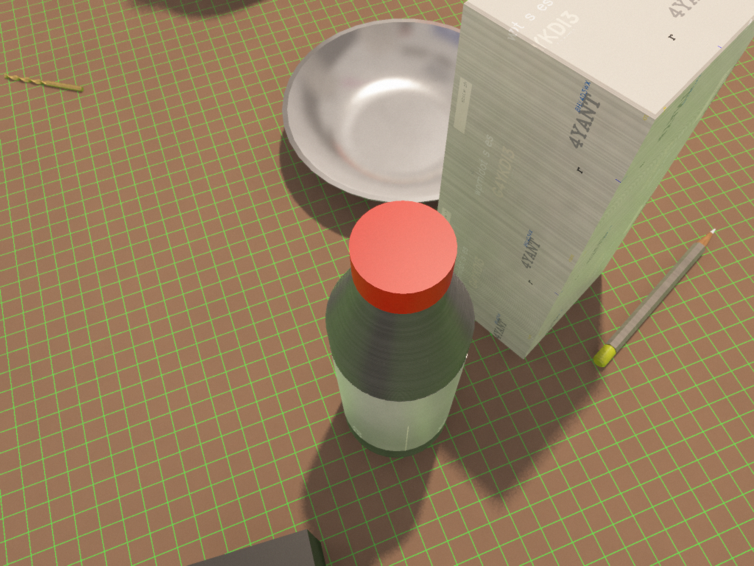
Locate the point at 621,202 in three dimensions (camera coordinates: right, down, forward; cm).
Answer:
(8.5, -2.8, 21.6)

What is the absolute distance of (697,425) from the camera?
0.992ft

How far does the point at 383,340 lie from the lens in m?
0.189

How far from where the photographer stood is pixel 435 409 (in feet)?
0.784

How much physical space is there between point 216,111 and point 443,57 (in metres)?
0.150

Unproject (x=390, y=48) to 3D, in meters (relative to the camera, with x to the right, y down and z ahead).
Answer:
(0.009, -0.151, 0.399)

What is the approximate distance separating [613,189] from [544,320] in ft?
0.319

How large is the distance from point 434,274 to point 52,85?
14.07 inches

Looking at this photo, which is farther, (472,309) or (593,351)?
(593,351)

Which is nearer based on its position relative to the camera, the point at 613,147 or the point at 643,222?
the point at 613,147

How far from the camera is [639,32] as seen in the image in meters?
0.175

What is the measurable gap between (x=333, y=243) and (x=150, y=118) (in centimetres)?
15.3

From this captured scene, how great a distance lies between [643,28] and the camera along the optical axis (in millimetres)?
176

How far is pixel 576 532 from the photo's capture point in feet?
0.922

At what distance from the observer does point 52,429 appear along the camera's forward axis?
12.06 inches

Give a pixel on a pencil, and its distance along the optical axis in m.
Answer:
(651, 301), 0.326 m

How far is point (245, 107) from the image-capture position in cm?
40.2
